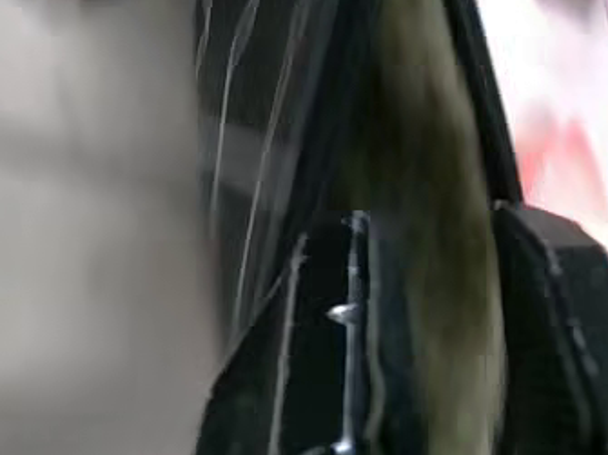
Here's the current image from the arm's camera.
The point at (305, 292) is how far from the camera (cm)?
7.3cm
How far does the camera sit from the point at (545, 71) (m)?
0.404m
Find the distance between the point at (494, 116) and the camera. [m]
0.105m
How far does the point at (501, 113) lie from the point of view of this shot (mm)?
108mm
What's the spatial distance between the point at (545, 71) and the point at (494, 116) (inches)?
12.9in
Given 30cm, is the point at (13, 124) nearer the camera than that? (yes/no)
Yes
